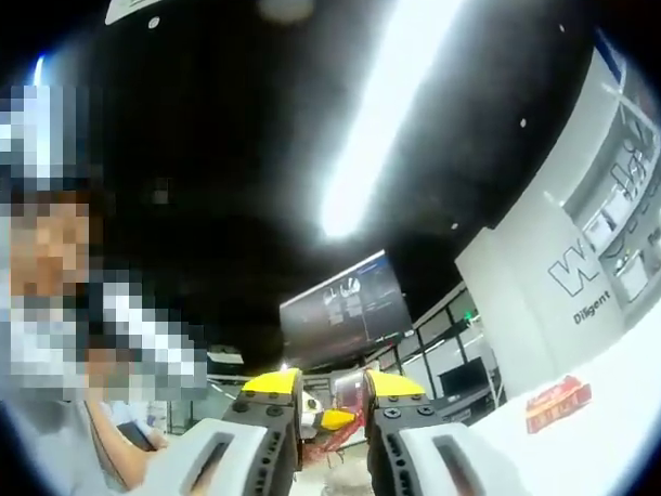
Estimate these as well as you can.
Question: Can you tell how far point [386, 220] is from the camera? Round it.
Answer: Approximately 2.5 m

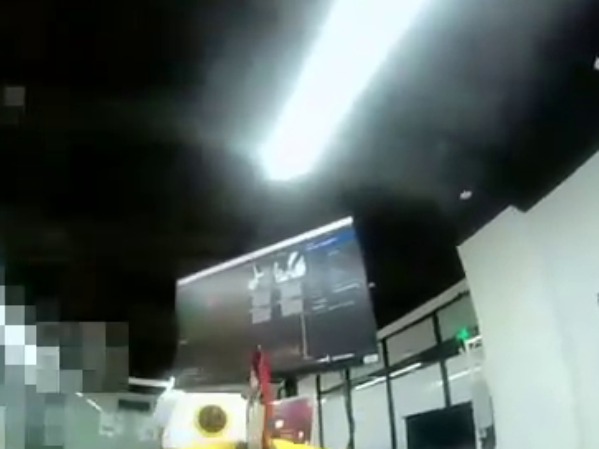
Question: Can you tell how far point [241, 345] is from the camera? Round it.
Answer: Approximately 0.8 m

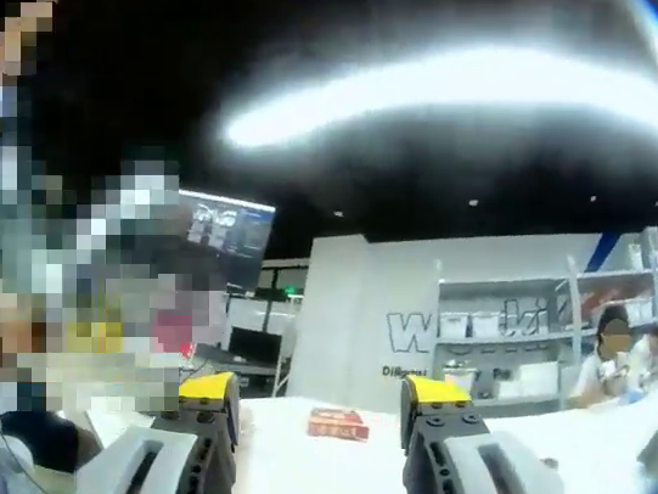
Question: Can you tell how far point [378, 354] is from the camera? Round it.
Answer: Approximately 2.8 m

